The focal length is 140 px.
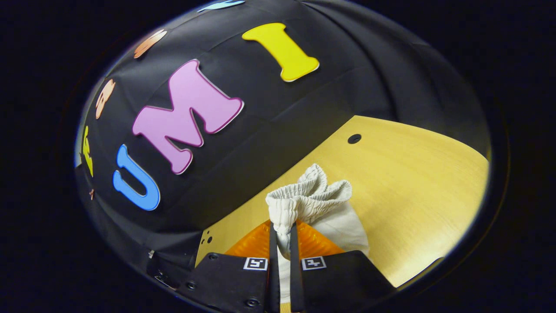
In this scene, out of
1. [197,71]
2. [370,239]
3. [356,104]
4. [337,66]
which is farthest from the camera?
[356,104]

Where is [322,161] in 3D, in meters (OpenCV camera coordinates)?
(0.156, 0.008, 0.481)

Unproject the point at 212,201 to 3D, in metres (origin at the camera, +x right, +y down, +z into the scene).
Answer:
(-0.289, 0.203, 0.533)

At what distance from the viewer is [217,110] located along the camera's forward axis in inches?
14.83

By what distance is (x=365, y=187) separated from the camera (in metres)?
0.281

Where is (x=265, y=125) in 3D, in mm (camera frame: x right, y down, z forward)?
(-44, -131, 449)

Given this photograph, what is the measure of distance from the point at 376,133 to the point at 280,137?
0.349 metres

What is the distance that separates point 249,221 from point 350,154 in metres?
0.450

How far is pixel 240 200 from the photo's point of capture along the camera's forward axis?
1.886ft

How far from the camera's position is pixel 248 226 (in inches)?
17.84

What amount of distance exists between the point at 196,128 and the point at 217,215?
1.562 ft

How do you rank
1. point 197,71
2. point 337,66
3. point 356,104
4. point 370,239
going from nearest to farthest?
point 370,239, point 197,71, point 337,66, point 356,104

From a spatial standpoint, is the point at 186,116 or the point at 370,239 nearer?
the point at 370,239

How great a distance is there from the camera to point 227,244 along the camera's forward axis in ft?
1.438

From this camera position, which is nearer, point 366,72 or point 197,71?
point 197,71

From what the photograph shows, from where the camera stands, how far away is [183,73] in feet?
0.909

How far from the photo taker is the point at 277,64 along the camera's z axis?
0.352m

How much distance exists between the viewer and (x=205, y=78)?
315 mm

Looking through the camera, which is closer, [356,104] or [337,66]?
[337,66]

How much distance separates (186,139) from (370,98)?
0.784 meters

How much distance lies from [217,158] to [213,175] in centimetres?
8.4

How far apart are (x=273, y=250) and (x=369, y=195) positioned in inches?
10.72

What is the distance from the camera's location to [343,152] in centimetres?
44.2
